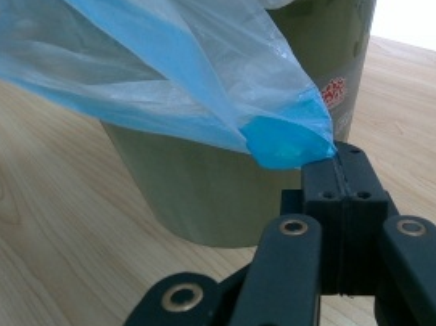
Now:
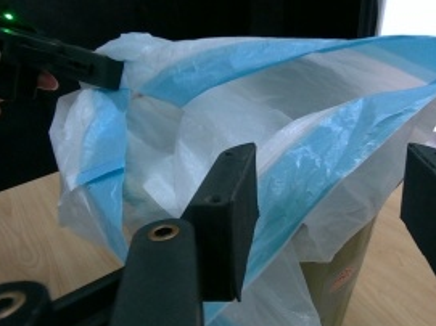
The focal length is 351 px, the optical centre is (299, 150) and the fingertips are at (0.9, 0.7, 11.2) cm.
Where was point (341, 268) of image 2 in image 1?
[330, 76]
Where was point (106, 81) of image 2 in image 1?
out of view
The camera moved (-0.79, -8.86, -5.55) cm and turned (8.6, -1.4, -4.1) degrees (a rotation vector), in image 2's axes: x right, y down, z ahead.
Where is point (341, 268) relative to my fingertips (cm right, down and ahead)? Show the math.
Match in image 1: (330, 76)
Lens distortion: small
Corrected for the turn = (330, 76) rotated by (-8.6, 1.4, 4.1) degrees = (341, 132)
Parallax in y = 132 - 268 = -136 px
Pixels from centre = 132 - 150 = -18 px
Depth = (focal length * move down - pixels from centre * move ahead) / parallax = (351 * (-8.86) - (-18) * (-5.55)) / (-136) = (-3109.86 - 99.9) / (-136) = -3209.76 / (-136) = 23.6 cm
Right of the camera = (x - centre x) * depth / focal length = (341 - 299) * 23.6 / 351 = 2.8 cm
Down from the camera = (y - centre y) * depth / focal length = (268 - 150) * 23.6 / 351 = 7.9 cm
From the fingertips = (right, down, depth) - fingertips = (2.8, 7.9, 23.6) - (0.9, 0.7, 11.2) = (1.9, 7.2, 12.4) cm
Between the fingers? no
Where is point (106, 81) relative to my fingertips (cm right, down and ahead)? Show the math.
Match in image 1: out of view, so can't triangulate
Depth by eye ≈ 26.3 cm
Right of the camera = (x - centre x) * depth / focal length = (106 - 299) * 26.3 / 351 = -14.5 cm
Down from the camera = (y - centre y) * depth / focal length = (81 - 150) * 26.3 / 351 = -5.2 cm
From the fingertips = (right, down, depth) - fingertips = (-14.5, -5.2, 26.3) - (0.9, 0.7, 11.2) = (-15.4, -5.9, 15.1) cm
Between the fingers? no
